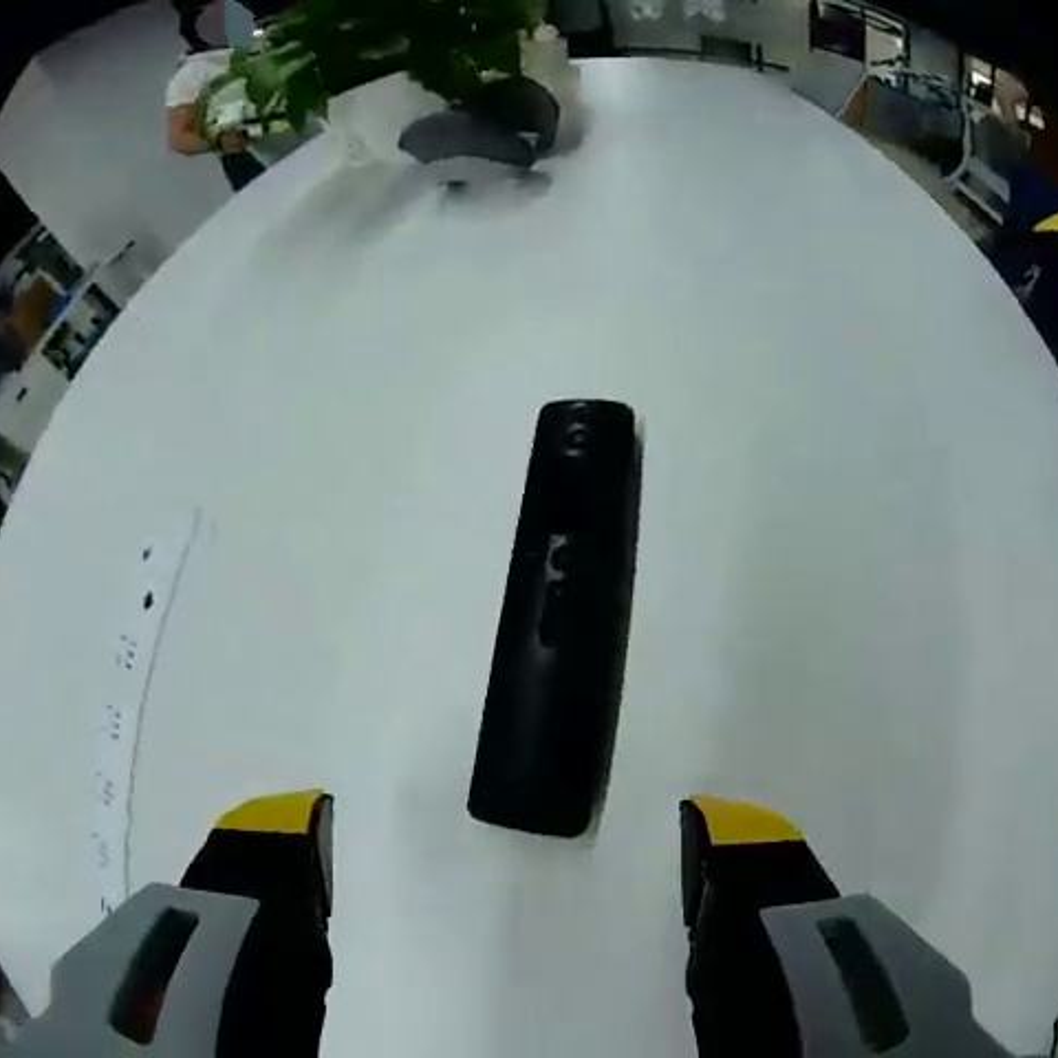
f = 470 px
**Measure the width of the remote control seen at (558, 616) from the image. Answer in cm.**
4.3 cm

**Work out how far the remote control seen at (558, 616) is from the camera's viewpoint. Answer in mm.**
155 mm

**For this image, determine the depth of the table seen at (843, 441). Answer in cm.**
16.6 cm

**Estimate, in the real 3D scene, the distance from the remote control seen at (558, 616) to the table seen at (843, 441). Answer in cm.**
15.2 cm

